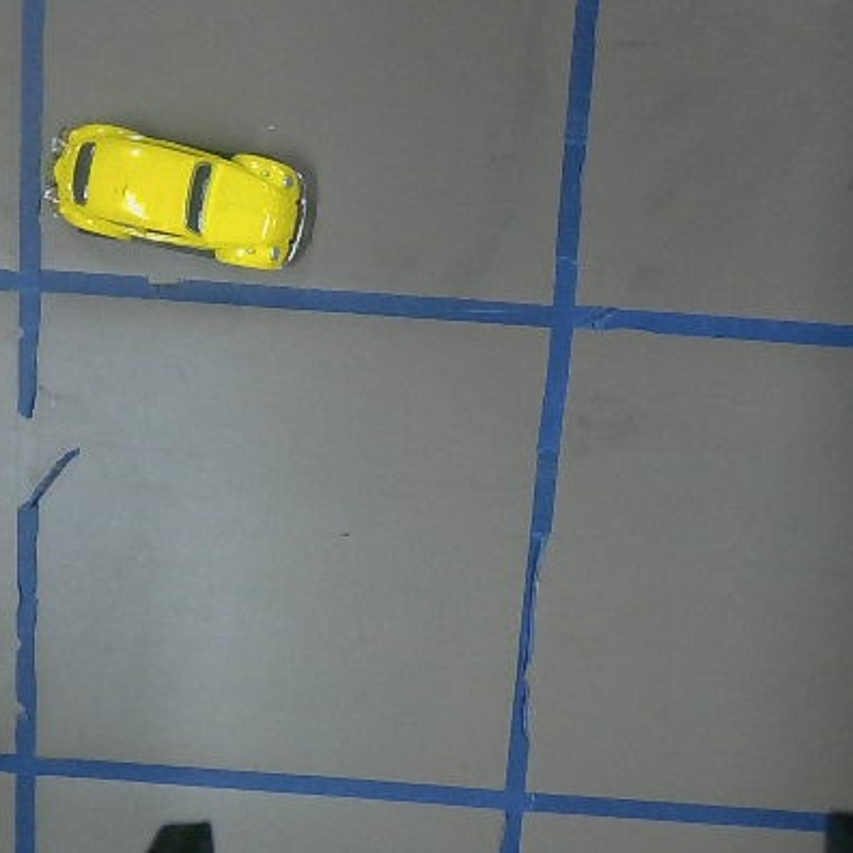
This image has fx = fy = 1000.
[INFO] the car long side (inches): 4
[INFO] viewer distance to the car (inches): 17
